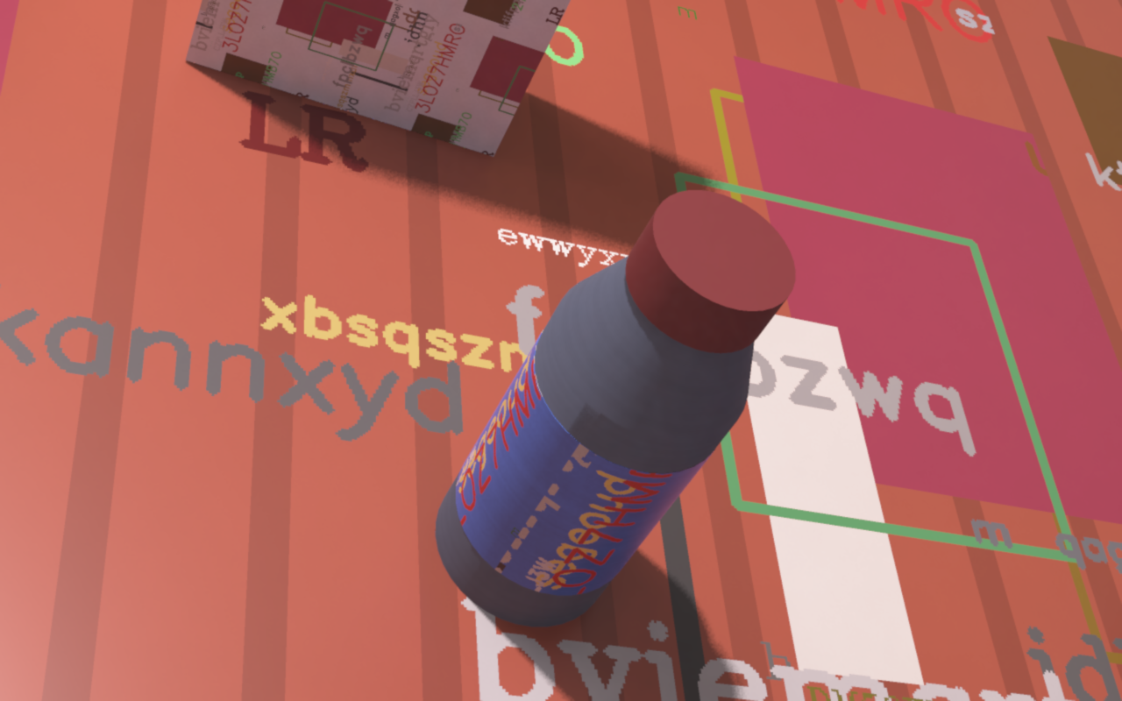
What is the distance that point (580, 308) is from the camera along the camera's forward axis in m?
0.318

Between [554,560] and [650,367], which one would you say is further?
[554,560]

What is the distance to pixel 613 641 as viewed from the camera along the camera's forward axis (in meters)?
0.375

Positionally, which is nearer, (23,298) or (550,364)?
(550,364)

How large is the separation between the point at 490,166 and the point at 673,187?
2.36 inches

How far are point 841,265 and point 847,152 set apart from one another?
0.055 metres

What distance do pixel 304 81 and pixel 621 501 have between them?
6.91 inches

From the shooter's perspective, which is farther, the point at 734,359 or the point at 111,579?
the point at 111,579

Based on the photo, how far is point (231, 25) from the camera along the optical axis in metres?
0.429

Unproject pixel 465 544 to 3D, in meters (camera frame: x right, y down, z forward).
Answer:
(-0.022, 0.044, 0.360)

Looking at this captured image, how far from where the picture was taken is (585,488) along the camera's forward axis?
0.328 meters

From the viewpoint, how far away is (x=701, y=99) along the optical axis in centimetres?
51.8

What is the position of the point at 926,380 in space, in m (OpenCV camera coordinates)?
(0.108, 0.009, 0.474)

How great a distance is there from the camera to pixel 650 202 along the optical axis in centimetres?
47.7

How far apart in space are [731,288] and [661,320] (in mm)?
15

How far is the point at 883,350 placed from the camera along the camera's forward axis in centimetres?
47.5

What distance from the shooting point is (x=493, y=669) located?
35.8cm
